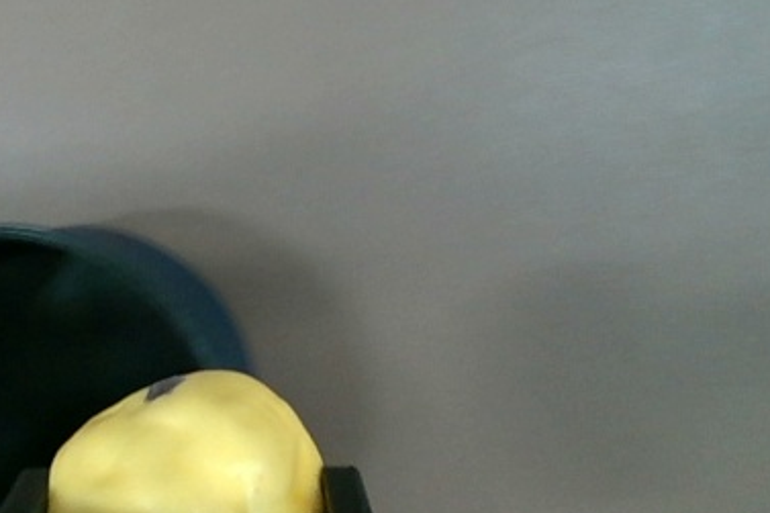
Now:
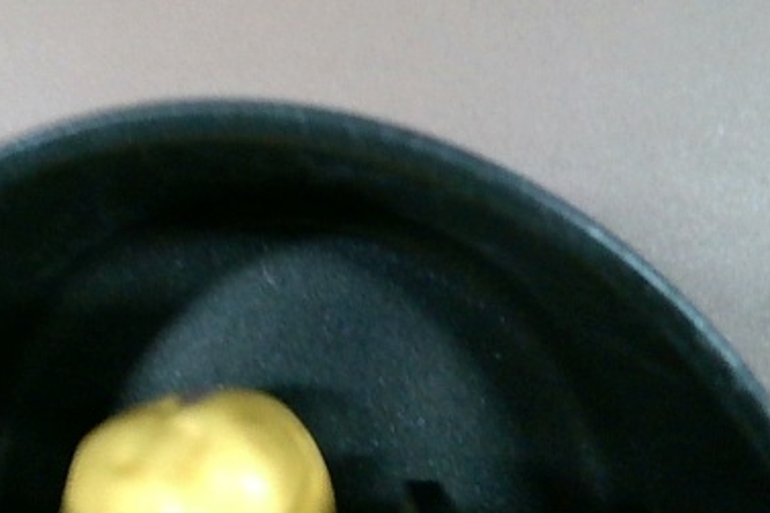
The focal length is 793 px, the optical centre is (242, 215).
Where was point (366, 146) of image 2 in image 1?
[14, 238]
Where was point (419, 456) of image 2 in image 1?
[146, 344]
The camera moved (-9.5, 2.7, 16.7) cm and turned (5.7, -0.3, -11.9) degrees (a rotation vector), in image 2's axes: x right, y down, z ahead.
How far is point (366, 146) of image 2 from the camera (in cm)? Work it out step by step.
In image 1: (14, 238)
Lens distortion: small
Corrected for the turn = (14, 238) rotated by (-5.7, 0.3, 11.9) degrees = (9, 269)
Shift in x = 9 − 366 = -357 px
Pixels from centre = 9 − 242 = -233 px
Depth = (focal length × move right − pixels from centre × move ahead) ÷ shift = (793 × (-9.5) − (-233) × 16.7) ÷ (-357) = (-7533.5 − (-3891.1)) ÷ (-357) = -3642.4 ÷ (-357) = 10.2 cm
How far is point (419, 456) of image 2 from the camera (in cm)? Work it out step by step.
In image 1: (146, 344)
Lens distortion: small
Corrected for the turn = (146, 344) rotated by (-5.7, 0.3, 11.9) degrees = (115, 403)
Shift in x = 115 − 419 = -304 px
Pixels from centre = 115 − 242 = -127 px
Depth = (focal length × move right − pixels from centre × move ahead) ÷ shift = (793 × (-9.5) − (-127) × 16.7) ÷ (-304) = (-7533.5 − (-2120.9)) ÷ (-304) = -5412.6 ÷ (-304) = 17.8 cm
